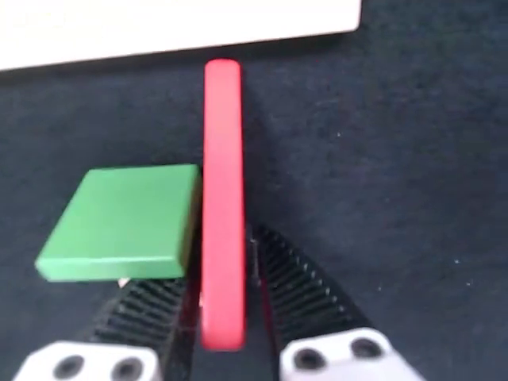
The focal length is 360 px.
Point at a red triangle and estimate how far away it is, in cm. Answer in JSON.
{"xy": [222, 198], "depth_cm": 9.2}
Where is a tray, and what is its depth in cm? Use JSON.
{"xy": [175, 24], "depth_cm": 8.6}
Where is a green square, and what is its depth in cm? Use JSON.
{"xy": [119, 222], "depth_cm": 9.3}
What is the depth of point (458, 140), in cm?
10.2
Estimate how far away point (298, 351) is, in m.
0.076
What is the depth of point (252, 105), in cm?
10.0
